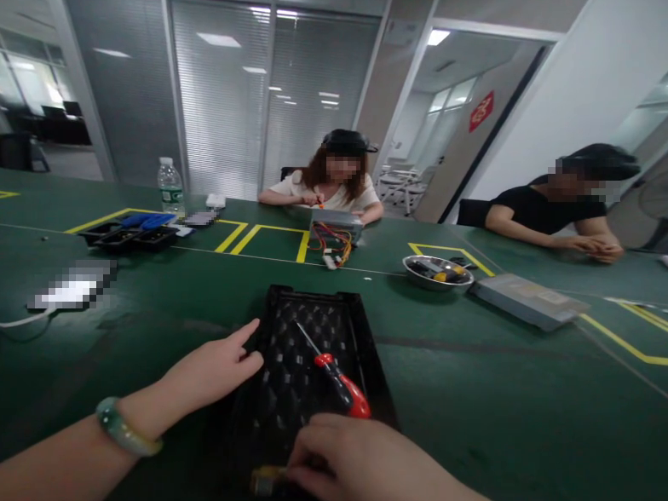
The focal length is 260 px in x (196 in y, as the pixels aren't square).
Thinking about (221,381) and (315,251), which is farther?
(315,251)

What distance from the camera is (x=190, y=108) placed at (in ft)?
9.306

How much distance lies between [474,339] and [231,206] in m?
1.164

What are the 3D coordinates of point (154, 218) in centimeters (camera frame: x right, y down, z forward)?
(-50.1, -11.7, 68.5)

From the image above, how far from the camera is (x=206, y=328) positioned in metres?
0.395

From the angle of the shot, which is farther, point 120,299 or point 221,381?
point 120,299

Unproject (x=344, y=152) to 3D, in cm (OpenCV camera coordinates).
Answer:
(3.2, -49.3, 106.1)

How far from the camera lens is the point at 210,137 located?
10.354ft

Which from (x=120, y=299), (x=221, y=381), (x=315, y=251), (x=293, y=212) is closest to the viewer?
(x=221, y=381)

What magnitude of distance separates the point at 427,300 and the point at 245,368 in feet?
1.492

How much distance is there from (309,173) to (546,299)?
1.005 m

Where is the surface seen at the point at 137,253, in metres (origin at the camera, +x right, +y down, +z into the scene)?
(-0.483, 0.009, 0.594)

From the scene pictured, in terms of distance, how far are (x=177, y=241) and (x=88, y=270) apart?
231mm

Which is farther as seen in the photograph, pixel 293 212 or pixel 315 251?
pixel 293 212

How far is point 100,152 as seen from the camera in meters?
3.461

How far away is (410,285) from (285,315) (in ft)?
1.119

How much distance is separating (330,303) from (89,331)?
1.301 ft

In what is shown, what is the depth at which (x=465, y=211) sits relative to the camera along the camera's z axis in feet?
5.619

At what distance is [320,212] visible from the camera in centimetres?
88.3

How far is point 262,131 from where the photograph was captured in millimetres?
2832

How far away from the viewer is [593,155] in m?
1.257

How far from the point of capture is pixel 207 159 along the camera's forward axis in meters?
3.273

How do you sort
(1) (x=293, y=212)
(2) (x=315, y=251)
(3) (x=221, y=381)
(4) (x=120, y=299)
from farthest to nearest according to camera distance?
(1) (x=293, y=212)
(2) (x=315, y=251)
(4) (x=120, y=299)
(3) (x=221, y=381)
